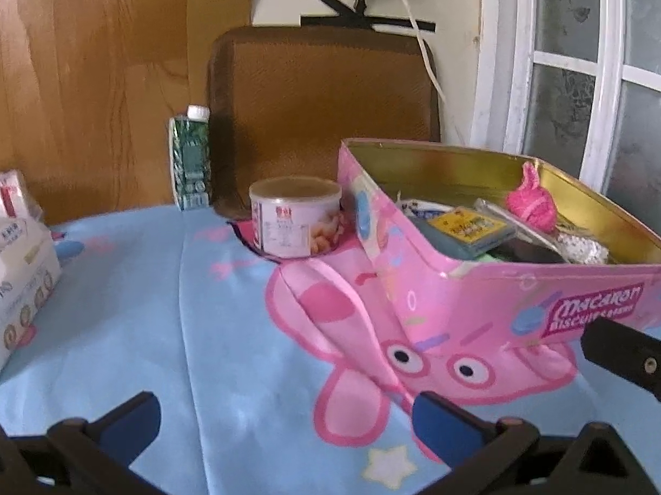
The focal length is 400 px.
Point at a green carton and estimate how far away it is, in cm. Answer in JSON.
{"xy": [189, 162], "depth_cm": 47.1}
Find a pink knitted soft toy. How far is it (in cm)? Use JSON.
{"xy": [531, 203], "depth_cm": 35.5}
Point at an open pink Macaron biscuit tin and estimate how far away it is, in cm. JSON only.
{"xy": [607, 302], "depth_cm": 24.0}
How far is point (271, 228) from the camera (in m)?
0.351
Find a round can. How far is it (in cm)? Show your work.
Location: (295, 216)
Edges: (251, 220), (338, 214)
Size in the image = √((338 - 251)² + (220 - 214)²) = 87 px
Actual size ≈ 7.8 cm
Distance = focal length × actual size / size in the image = 400 × 7.8 / 87 = 35.9 cm
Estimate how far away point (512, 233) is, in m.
0.301
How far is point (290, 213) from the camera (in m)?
0.338
